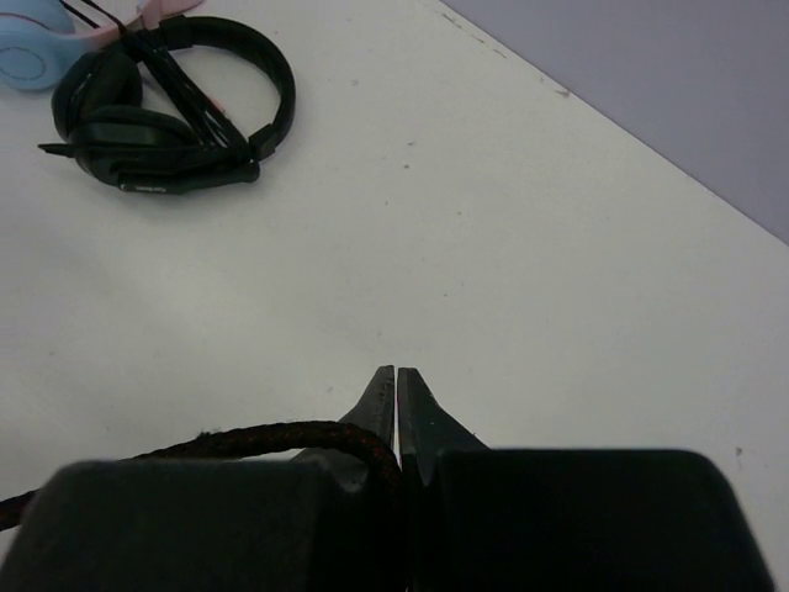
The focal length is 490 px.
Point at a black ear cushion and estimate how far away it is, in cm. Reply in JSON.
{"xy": [102, 79], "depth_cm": 37.5}
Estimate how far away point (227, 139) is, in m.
0.41
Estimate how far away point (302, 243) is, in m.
0.44
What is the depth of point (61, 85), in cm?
37.4
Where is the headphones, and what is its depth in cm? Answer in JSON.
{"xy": [136, 148], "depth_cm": 37.3}
